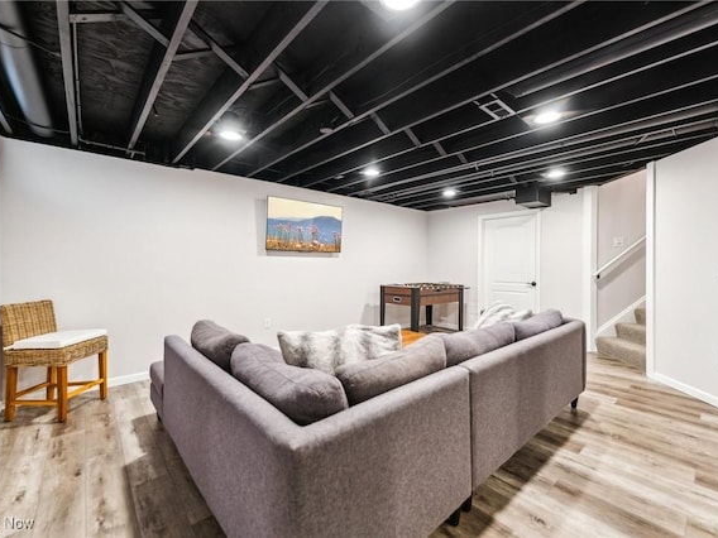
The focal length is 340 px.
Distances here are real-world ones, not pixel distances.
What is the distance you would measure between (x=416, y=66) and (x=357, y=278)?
365 centimetres

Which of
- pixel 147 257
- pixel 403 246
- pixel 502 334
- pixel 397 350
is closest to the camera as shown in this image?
pixel 397 350

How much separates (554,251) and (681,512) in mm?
3746

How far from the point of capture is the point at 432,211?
644 centimetres

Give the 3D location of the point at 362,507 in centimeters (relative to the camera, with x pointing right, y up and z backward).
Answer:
(1, -75, -106)

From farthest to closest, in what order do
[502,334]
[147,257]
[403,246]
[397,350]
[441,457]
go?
[403,246]
[147,257]
[502,334]
[397,350]
[441,457]

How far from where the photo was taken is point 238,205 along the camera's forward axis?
4071 mm

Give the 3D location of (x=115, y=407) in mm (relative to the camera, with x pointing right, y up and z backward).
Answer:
(-1963, -1121, -2779)

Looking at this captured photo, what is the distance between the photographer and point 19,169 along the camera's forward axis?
287 centimetres

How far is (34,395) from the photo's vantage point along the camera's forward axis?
292 cm

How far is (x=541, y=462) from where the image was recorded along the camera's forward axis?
6.46 feet

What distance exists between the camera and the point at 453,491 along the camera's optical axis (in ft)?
4.65

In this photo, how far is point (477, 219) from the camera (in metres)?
5.69

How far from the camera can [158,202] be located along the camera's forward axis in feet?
11.6

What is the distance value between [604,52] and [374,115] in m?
1.45

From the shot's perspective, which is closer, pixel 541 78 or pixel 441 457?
pixel 441 457

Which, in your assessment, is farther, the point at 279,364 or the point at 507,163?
the point at 507,163

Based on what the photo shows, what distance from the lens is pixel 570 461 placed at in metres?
1.97

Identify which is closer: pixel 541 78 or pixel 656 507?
pixel 656 507

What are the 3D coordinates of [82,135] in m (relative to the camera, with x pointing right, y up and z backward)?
(-2.48, 1.20, -3.10)

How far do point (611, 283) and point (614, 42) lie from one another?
373cm

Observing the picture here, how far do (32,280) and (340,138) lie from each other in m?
2.93

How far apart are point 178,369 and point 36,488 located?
93 centimetres
